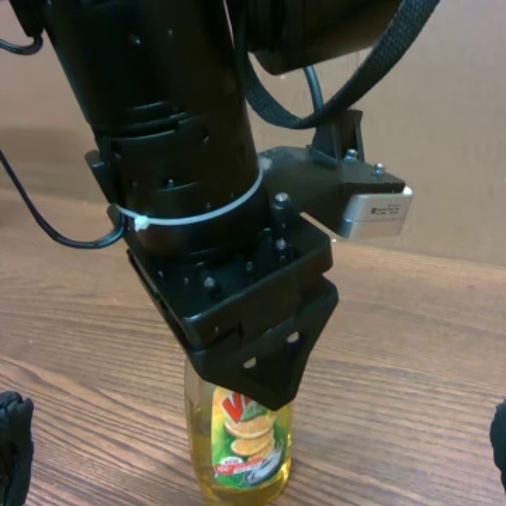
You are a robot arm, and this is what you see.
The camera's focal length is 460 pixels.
How far sideways must you move the gripper to be aligned with the yellow bottle located at (241, 433)? (Unit: centimeters) Return JSON. Use signs: + is left.

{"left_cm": 1.9}

Is the yellow bottle located at (241, 433) beyond where the jaws end up after a 8.7cm advance along their pointing direction? Return JSON.

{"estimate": true}

